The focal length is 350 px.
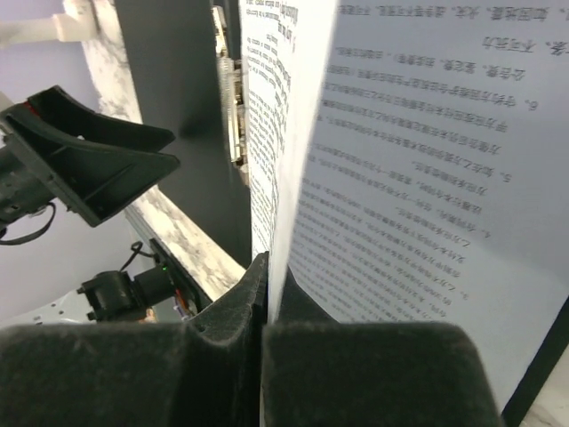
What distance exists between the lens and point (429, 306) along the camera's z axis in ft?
0.594

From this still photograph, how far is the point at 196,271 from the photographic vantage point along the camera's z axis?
0.523 metres

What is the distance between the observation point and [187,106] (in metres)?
0.337

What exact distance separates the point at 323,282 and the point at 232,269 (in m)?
0.174

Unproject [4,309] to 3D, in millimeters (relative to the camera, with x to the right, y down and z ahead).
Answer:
(-624, 206, 761)

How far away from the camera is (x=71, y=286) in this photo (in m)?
0.838

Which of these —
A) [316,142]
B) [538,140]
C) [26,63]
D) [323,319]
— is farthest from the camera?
[26,63]

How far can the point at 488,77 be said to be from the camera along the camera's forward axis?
4.84 inches

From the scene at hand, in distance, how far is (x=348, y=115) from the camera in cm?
17.9

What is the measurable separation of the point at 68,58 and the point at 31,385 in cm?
77.7

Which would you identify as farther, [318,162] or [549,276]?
[318,162]

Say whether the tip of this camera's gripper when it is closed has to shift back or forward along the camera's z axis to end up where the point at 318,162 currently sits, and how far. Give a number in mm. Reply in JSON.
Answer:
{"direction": "forward", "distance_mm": 60}

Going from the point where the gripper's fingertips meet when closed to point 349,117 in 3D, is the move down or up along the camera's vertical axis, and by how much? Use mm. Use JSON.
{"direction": "up", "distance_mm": 70}

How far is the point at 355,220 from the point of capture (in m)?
0.203

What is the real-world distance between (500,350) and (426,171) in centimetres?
13.6

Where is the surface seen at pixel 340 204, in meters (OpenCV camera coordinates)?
(0.031, -0.007, 0.208)

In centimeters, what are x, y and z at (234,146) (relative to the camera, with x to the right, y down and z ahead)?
(-3.9, -5.1, 25.6)

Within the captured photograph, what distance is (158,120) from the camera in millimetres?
418

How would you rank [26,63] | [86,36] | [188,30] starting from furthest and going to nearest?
[26,63] > [86,36] > [188,30]

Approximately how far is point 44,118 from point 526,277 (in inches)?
14.72

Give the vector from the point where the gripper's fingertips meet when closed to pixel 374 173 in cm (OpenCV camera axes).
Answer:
(5.1, -4.2, 3.0)

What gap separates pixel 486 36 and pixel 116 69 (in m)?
0.499

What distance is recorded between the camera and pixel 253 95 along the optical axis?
23.1cm

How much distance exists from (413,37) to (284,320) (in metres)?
0.124

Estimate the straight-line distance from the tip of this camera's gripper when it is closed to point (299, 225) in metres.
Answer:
0.101

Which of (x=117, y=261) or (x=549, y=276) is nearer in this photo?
(x=549, y=276)

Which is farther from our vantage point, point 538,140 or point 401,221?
point 401,221
